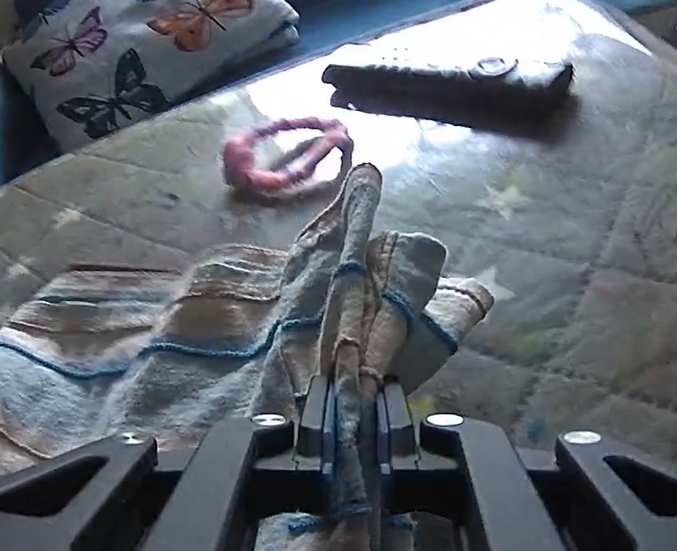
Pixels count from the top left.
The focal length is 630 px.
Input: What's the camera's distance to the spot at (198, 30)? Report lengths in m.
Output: 1.312 m
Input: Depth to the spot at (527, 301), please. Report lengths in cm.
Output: 23.3 cm
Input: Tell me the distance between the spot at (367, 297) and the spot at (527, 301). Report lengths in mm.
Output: 107 mm
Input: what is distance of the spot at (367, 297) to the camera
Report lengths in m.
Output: 0.148 m
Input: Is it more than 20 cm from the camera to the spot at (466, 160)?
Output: Yes
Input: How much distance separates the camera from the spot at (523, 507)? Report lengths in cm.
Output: 7.1 cm
